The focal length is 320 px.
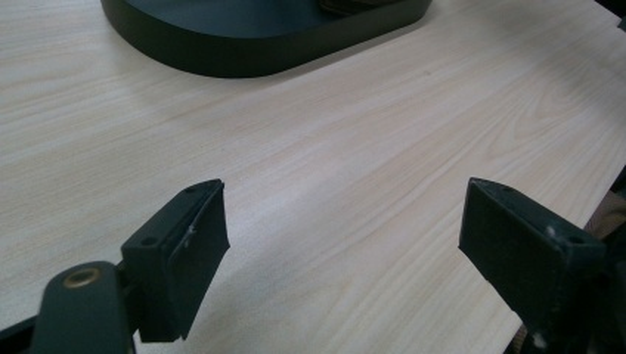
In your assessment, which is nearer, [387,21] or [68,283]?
[68,283]

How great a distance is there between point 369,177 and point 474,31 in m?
0.219

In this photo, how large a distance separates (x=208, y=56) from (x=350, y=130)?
0.093 metres

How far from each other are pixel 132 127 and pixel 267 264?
0.099 m

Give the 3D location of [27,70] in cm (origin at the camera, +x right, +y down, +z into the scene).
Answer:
(-14.8, -5.6, 16.5)

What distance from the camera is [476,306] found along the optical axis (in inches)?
6.38

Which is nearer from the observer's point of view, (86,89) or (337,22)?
(86,89)

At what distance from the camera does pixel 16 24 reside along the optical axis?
6.95 inches

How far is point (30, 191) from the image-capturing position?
5.40 inches

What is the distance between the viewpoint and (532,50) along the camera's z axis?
0.315 meters

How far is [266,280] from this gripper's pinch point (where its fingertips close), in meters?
0.058

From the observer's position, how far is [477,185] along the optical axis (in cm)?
8.8

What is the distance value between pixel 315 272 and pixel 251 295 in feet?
0.101

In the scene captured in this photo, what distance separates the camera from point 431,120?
0.224 metres

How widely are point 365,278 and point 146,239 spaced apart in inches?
4.43

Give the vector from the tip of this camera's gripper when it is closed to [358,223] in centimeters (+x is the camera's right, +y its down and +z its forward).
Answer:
(1.4, 1.7, 5.6)

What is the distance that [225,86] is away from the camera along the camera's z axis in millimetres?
192

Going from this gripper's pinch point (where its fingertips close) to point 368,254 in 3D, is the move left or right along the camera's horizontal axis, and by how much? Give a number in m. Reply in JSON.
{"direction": "right", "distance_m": 0.018}

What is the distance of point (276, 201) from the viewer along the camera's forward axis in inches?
6.46

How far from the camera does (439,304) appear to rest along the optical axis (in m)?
0.158

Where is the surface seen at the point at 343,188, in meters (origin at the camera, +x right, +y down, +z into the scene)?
(0.017, 0.006, 0.178)

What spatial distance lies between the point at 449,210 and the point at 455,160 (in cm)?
4.0

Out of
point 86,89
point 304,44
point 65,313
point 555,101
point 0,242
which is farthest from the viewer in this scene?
point 555,101

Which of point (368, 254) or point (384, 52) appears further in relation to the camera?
point (384, 52)

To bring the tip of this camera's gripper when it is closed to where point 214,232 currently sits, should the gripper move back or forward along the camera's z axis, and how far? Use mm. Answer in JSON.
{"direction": "back", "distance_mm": 24}

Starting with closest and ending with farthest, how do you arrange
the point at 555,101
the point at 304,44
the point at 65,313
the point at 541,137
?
the point at 65,313
the point at 304,44
the point at 541,137
the point at 555,101

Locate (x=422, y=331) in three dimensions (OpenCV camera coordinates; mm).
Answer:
(51, 72, 149)
